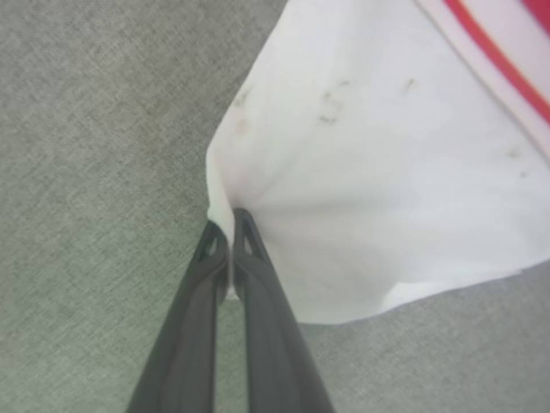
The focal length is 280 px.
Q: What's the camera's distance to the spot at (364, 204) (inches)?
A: 4.4 in
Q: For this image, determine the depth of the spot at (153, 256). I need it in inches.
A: 3.6 in
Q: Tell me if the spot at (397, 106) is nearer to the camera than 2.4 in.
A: no
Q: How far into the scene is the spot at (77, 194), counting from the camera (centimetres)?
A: 8.5 cm
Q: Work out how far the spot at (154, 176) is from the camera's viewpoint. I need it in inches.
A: 3.4 in
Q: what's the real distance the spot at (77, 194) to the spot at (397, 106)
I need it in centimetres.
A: 11.6 cm
